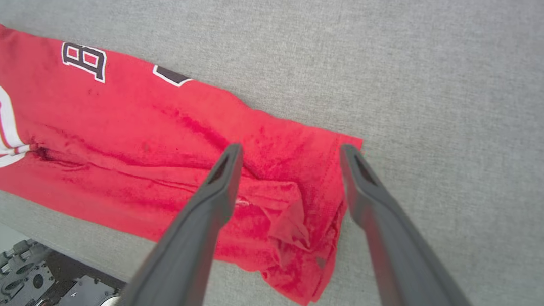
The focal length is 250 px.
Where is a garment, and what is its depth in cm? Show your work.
Position in the image: (99, 133)
Endpoints: (117, 229), (174, 72)
Apparent size = sqrt((174 - 117)^2 + (229 - 72)^2) = 167 px
Physical size: about 14.0 cm
Distance = focal length * physical size / apparent size = 250 * 14.0 / 167 = 21.0 cm
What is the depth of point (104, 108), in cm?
21.4
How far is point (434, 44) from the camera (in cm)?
19.3
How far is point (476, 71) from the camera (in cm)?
18.5
